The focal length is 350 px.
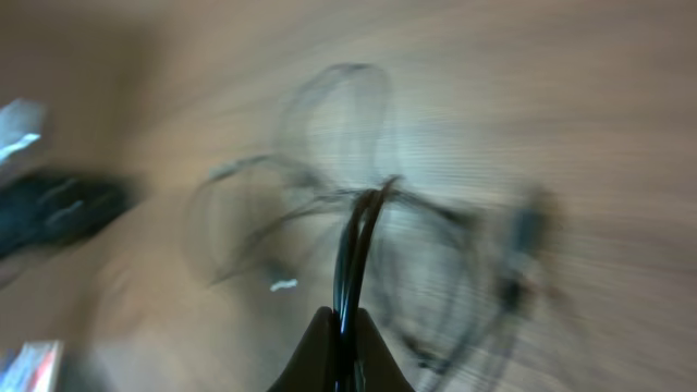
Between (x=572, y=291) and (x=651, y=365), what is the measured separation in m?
0.041

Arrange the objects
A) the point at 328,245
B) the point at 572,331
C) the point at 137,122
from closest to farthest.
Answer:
the point at 572,331 → the point at 328,245 → the point at 137,122

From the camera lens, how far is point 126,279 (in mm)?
638

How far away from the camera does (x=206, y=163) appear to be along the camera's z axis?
0.476m

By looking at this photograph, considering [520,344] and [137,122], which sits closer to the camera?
[520,344]

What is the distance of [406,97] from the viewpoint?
265 mm

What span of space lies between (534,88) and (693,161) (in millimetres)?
81

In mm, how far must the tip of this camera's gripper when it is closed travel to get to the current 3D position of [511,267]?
144

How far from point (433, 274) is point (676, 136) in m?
0.143

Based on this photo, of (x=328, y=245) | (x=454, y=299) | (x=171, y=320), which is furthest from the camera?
(x=171, y=320)

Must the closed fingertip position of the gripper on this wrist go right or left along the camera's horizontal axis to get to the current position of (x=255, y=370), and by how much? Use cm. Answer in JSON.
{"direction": "left", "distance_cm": 8.9}

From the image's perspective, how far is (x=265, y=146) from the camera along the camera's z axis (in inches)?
15.15

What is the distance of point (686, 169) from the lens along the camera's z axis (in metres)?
0.157

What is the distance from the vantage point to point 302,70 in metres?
0.357

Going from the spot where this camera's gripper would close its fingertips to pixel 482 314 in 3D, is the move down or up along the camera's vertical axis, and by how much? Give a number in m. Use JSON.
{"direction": "down", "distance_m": 0.036}

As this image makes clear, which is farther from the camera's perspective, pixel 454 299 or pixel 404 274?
pixel 404 274

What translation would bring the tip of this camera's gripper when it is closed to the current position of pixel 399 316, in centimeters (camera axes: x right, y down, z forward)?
(3.8, 5.0, 15.3)

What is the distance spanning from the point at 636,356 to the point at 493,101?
15.1 centimetres

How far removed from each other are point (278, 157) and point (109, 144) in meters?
0.686

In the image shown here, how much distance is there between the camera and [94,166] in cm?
83.4

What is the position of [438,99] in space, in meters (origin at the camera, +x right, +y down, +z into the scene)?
(0.065, -0.067, 0.247)

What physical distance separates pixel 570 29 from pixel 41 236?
41.5 cm

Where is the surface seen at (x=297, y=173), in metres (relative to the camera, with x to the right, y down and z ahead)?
(-0.046, -0.020, 0.341)

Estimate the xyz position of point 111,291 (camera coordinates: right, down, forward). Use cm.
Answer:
(-46.0, 19.0, 68.9)

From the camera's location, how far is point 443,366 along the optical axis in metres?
0.221

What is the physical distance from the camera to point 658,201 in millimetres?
162

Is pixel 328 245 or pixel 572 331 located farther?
pixel 328 245
